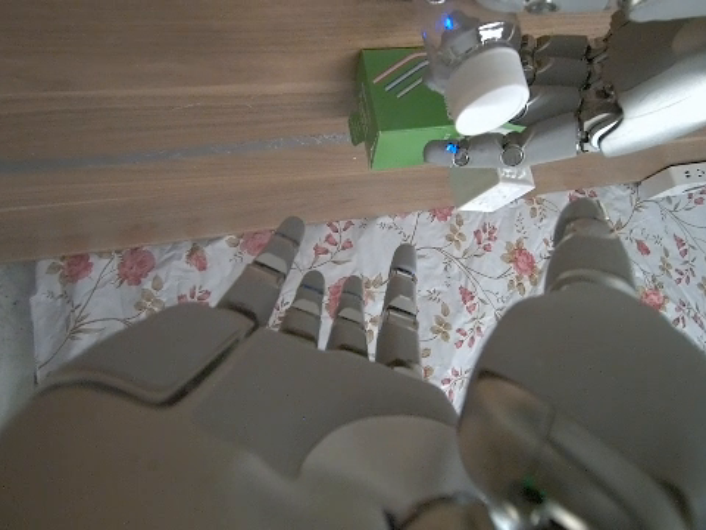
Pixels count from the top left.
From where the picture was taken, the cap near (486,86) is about 150 mm away.
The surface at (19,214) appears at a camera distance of 438 mm.
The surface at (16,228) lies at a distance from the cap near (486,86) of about 591 mm.
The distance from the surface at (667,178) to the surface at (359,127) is 801 mm.
